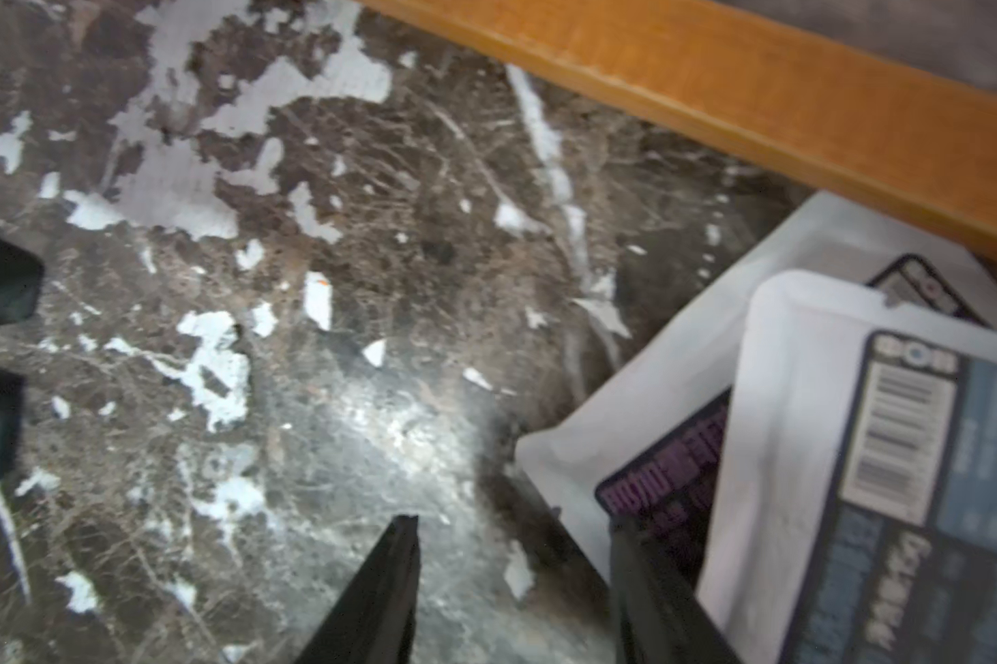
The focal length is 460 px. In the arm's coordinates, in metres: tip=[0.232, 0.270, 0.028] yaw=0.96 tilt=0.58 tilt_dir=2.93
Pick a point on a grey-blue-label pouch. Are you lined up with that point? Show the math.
Grey-blue-label pouch: pixel (995, 472)
Where the gripper would land: (533, 506)
Offset right in the image ≈ 0.086 m
Offset up in the image ≈ 0.019 m
Image right, in the arm's axes = (cos(yaw), sin(yaw)) = (cos(0.96), sin(0.96)) = (0.574, 0.819)
Image up, in the arm's axes = (-sin(yaw), cos(yaw)) = (-0.819, 0.574)
Move = offset right · image right + offset up · image up = 0.086 · (0.574, 0.819) + 0.019 · (-0.819, 0.574) = (0.034, 0.081) m
Goal = tip + move = (0.232, 0.270) + (0.034, 0.081) = (0.266, 0.351) m
Distance to move = √(0.034² + 0.081²) = 0.088 m
Lined up (within 0.02 m)? 0.088 ≥ 0.02, so no
